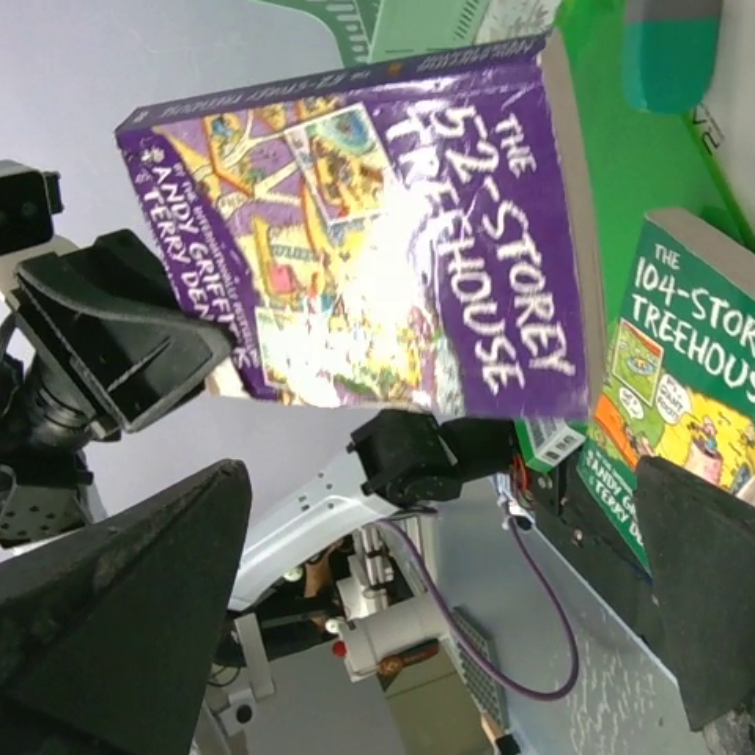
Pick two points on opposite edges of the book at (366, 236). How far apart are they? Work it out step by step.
Real size ~ 12.9 cm
Opposite edges: (337, 72), (396, 405)
Apparent size = sqrt((396 - 337)**2 + (405 - 72)**2) = 338 px
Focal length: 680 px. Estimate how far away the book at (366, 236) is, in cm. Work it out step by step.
Distance from the camera = focal length * real size / apparent size = 680 * 12.9 / 338 = 26.0 cm
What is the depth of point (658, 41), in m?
0.321
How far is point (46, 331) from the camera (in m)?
0.350
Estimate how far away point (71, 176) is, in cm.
71.5
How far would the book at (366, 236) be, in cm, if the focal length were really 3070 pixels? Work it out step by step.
Distance from the camera = focal length * real size / apparent size = 3070 * 12.9 / 338 = 117.2 cm
